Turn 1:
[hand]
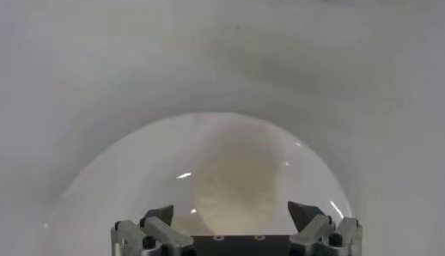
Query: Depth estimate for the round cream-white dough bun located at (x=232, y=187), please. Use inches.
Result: Roughly 11.2 in
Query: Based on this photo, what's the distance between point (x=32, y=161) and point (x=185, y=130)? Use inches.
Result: Roughly 5.5 in
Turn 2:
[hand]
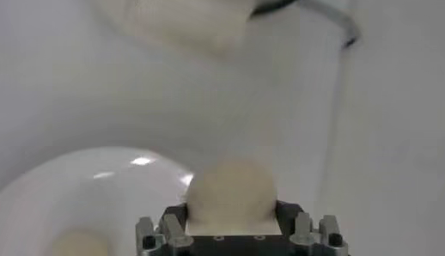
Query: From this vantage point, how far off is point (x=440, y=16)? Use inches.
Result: Roughly 20.8 in
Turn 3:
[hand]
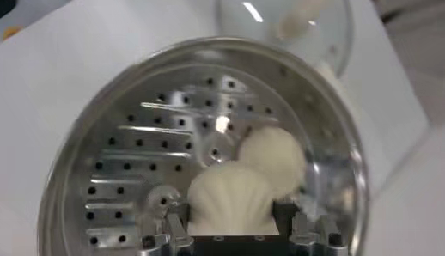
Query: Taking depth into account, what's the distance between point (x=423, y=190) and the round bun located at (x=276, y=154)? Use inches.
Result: Roughly 16.9 in
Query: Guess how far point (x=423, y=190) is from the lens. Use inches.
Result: Roughly 21.5 in
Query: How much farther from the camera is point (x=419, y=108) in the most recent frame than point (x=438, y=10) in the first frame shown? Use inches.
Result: 11.7 in
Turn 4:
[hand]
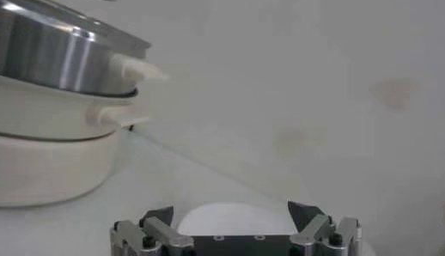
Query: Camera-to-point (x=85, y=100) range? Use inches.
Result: Roughly 11.9 in
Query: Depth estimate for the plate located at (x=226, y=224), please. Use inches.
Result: Roughly 17.0 in
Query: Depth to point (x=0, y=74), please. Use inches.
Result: Roughly 9.7 in
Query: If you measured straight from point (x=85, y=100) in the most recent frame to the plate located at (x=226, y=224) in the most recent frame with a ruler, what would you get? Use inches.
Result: Roughly 10.6 in
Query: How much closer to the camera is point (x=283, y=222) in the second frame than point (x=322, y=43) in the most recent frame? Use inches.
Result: 15.7 in
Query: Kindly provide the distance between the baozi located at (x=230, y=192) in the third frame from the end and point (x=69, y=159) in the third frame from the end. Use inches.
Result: Roughly 8.0 in
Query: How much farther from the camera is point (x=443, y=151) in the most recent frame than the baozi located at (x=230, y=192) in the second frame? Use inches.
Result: 14.4 in
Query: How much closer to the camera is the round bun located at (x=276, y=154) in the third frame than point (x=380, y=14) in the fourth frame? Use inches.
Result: 10.6 in
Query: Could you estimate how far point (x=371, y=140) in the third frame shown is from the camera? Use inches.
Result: Roughly 23.5 in
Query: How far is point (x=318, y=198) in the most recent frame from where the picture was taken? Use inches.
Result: Roughly 25.5 in
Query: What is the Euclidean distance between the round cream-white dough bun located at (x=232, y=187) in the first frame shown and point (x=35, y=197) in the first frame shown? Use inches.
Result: Roughly 7.1 in
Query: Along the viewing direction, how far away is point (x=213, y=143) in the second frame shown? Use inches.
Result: Roughly 15.1 in
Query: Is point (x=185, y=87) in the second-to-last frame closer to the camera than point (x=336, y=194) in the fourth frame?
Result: Yes
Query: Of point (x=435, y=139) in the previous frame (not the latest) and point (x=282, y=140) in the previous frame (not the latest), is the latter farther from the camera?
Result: No
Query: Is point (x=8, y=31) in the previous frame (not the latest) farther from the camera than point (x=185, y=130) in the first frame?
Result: Yes
